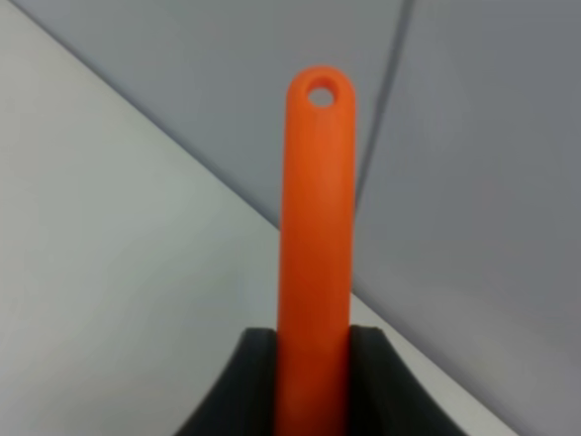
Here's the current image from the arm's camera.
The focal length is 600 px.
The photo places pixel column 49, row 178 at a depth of 36.7 centimetres.
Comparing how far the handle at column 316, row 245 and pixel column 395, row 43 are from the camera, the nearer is the handle at column 316, row 245.
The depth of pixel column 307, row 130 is 11.1 centimetres.
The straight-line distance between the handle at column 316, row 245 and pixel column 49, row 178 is 30.0 centimetres.
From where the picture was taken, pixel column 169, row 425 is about 27.1 centimetres away.
